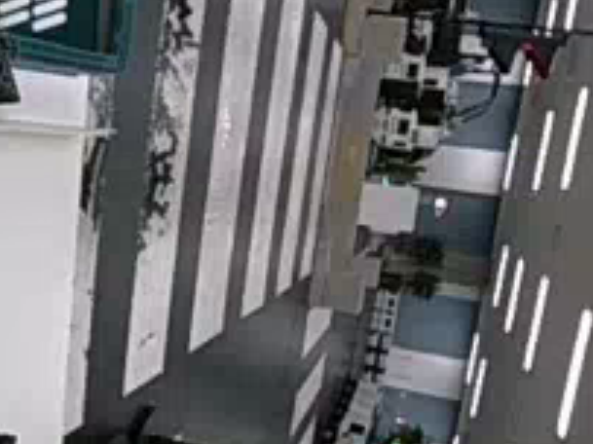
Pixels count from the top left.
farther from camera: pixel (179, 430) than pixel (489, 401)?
No
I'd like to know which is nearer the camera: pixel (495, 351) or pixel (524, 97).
Pixel (495, 351) is nearer.
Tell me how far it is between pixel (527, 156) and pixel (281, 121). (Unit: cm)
The distance is about 858 cm.
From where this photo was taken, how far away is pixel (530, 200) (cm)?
Approximately 1079 cm.
